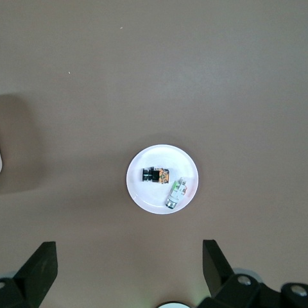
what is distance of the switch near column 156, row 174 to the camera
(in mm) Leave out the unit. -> 623
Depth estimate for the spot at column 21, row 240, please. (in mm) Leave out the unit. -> 686
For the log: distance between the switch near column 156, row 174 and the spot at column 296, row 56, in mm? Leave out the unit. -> 442
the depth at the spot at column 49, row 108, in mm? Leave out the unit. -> 623
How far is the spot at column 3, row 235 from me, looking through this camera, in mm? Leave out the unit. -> 684
